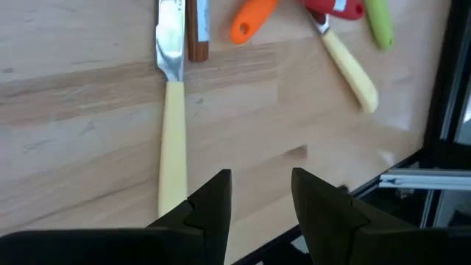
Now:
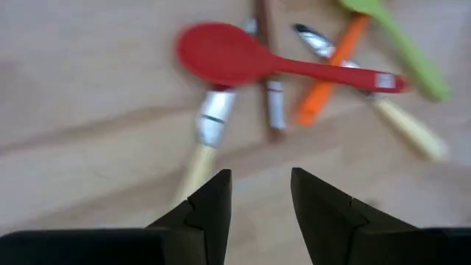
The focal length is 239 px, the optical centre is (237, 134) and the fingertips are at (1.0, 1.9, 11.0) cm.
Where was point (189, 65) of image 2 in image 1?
out of view
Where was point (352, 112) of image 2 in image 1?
[295, 39]
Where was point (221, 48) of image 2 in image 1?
out of view
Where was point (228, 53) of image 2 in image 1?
out of view
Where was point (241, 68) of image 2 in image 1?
out of view
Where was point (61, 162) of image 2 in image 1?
out of view
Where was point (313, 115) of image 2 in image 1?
[247, 32]
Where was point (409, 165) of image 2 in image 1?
[343, 115]
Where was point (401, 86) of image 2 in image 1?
[360, 13]
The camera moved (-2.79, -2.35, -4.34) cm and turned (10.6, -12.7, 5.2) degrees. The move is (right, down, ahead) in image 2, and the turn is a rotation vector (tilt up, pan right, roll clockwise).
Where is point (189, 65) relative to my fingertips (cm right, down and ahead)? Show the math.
In image 1: out of view, so can't triangulate
Depth by eye ≈ 15.0 cm
Right of the camera = (x − centre x) × depth / focal length = (189 − 237) × 15.0 / 239 = -3.0 cm
Down from the camera = (y − centre y) × depth / focal length = (65 − 134) × 15.0 / 239 = -4.3 cm
From the fingertips = (right, down, depth) − fingertips = (-3.0, -4.3, 15.0) − (1.0, 1.9, 11.0) = (-4.0, -6.2, 4.0) cm
Between the fingers? no
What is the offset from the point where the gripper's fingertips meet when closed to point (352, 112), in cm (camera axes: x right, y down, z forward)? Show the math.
In image 1: (295, 39)
Lens distortion: small
Corrected for the turn = (295, 39) rotated by (-10.6, 12.7, -5.2) degrees = (343, 75)
Disparity in y = 75 − 112 = -37 px
Pixels from centre = 75 − 134 = -59 px
Depth = (focal length × move down − pixels from centre × move ahead) / disparity = (239 × (-2.35) − (-59) × (-4.34)) / (-37) = (-561.65 − 256.06) / (-37) = -817.71 / (-37) = 22.1 cm
Right of the camera = (x − centre x) × depth / focal length = (352 − 237) × 22.1 / 239 = 10.6 cm
Down from the camera = (y − centre y) × depth / focal length = (112 − 134) × 22.1 / 239 = -2.0 cm
From the fingertips = (right, down, depth) − fingertips = (10.6, -2.0, 22.1) − (1.0, 1.9, 11.0) = (9.6, -3.9, 11.1) cm
Between the fingers? no
